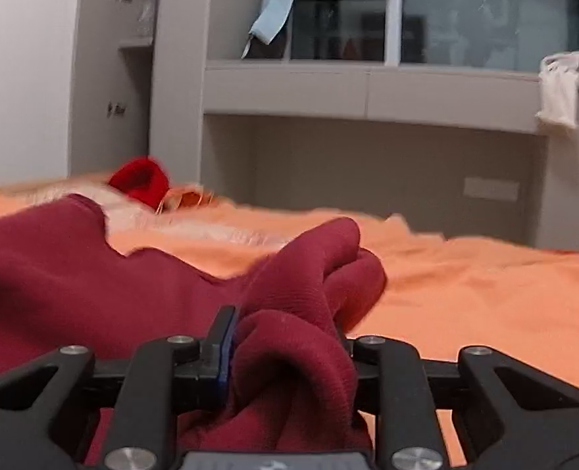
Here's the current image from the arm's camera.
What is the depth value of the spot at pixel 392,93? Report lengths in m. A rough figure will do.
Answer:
The depth is 1.68 meters.
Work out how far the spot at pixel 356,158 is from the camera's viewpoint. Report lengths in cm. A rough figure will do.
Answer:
The depth is 227 centimeters.
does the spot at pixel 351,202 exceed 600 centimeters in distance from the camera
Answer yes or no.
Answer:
No.
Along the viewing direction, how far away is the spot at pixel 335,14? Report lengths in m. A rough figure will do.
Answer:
I'd estimate 2.43 meters.
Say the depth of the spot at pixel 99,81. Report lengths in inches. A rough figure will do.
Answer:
I'd say 82 inches.
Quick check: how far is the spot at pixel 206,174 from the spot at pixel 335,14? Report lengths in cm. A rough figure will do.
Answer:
Estimated: 117 centimeters.
